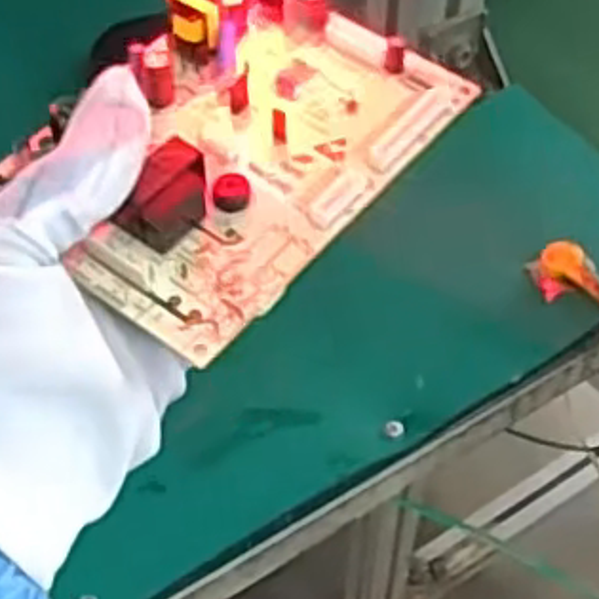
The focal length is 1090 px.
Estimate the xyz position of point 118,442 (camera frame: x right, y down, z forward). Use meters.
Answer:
(-0.051, 0.040, 0.305)

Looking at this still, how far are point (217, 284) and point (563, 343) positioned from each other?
0.163 m

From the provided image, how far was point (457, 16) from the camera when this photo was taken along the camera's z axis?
51.8 centimetres

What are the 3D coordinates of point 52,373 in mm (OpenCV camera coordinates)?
(-66, 20, 288)

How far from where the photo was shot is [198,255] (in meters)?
0.323

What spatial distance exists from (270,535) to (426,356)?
97 millimetres

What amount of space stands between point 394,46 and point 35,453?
18.0cm

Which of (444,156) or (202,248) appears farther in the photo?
(444,156)

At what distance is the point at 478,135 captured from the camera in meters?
0.491

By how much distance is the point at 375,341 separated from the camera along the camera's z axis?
17.00 inches

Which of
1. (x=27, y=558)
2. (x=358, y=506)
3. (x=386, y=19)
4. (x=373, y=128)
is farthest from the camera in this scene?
(x=386, y=19)

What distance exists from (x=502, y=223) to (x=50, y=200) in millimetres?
224

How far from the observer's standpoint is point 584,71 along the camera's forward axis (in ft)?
1.788

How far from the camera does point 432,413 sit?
1.327ft

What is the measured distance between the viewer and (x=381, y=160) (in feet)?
1.122

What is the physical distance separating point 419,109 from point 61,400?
0.149m

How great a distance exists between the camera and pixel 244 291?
31.5cm

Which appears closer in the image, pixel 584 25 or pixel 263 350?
pixel 263 350

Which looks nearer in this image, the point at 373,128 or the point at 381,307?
the point at 373,128

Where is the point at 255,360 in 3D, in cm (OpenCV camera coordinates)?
(-1.7, 2.4, 42.4)

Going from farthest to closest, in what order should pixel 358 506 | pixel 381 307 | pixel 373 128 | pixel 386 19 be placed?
pixel 386 19
pixel 381 307
pixel 358 506
pixel 373 128

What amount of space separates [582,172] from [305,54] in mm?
154

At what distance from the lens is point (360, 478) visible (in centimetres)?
38.8
